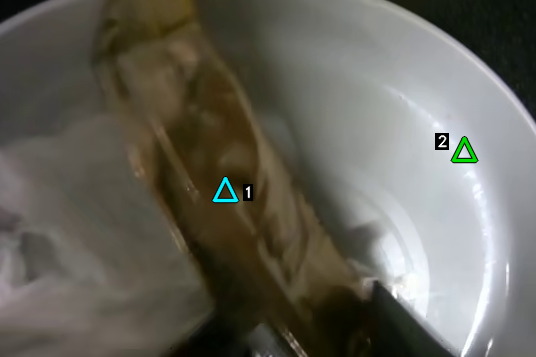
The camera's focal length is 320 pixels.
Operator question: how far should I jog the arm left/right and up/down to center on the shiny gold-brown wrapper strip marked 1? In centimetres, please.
Left 2.0 centimetres, up 3.7 centimetres.
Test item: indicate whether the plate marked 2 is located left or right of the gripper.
Right.
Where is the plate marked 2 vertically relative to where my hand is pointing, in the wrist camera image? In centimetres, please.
Up 3.9 centimetres.
